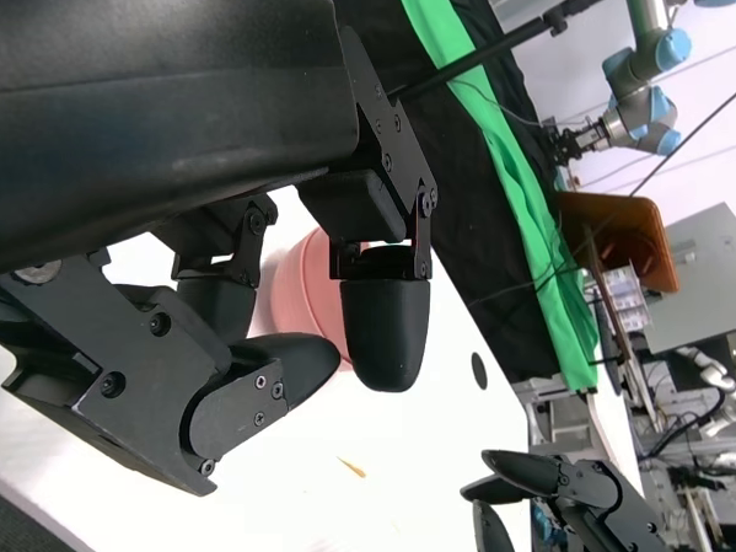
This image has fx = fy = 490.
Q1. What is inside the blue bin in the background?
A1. The bin is orange, not blue.

Q2. Give me the range from the camera to the pink bowl located at [300, 299].
A2. 12.6 inches

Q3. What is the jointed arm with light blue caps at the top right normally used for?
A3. It is a robot arm, used to move and handle objects automatically.

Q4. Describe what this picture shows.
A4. A black robot hand is held over a white table next to a rounded pink object, with another robot hand at the lower right and a cluttered lab behind.

